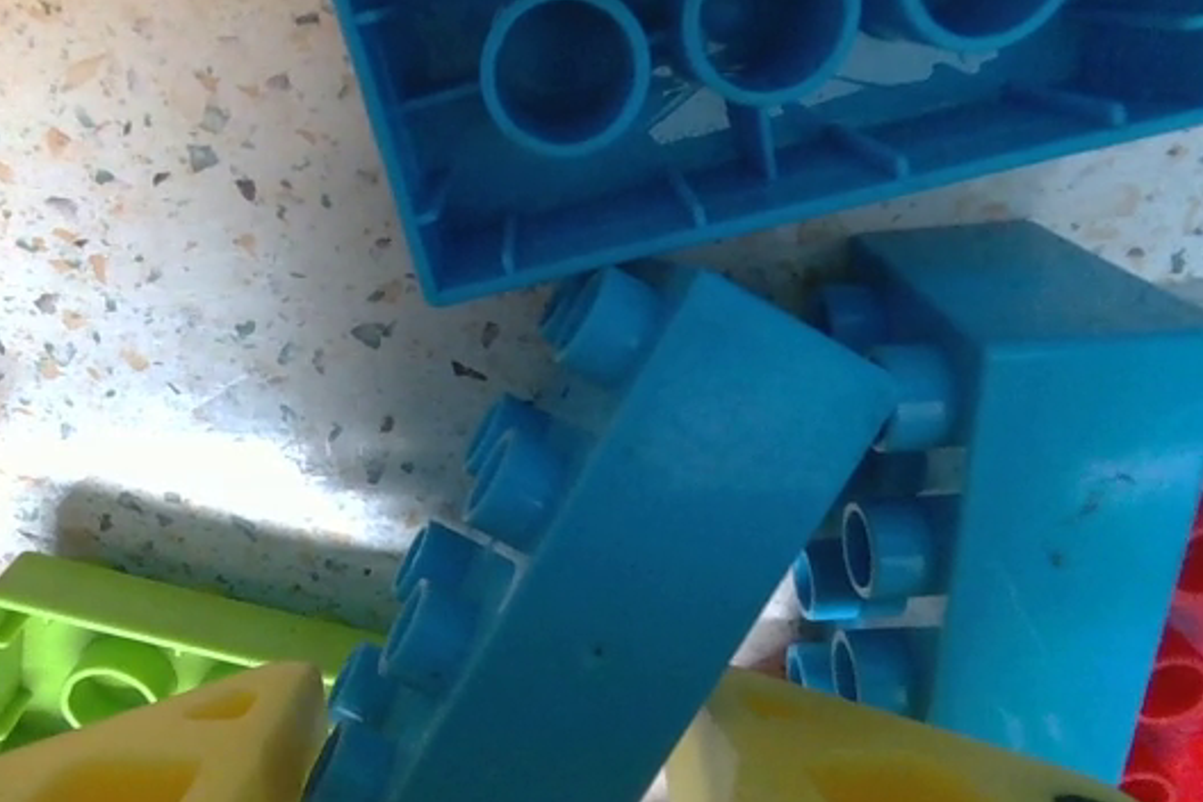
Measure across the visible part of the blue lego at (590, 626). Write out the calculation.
Real size ≈ 3.3 cm
Endpoints: (426, 528), (705, 696)
Size in the image = √((705 - 426)² + (696 - 528)²) = 326 px
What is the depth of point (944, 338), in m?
0.075
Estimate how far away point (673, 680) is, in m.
0.077
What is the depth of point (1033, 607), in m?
0.077
